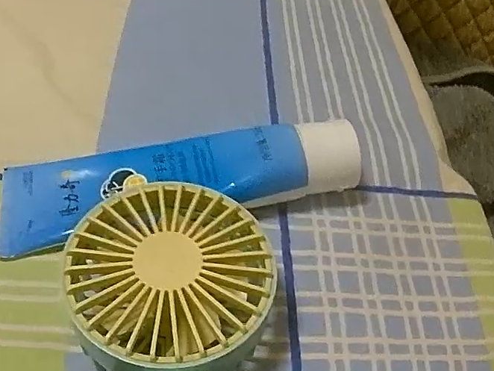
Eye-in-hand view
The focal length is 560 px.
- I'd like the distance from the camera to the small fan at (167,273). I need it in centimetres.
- Maybe 14.4 cm.
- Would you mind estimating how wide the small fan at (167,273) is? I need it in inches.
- About 2.1 in, judging by the image.
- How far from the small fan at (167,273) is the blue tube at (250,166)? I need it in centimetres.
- roughly 7.3 cm
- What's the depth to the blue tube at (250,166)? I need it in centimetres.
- It's 20.0 cm away.
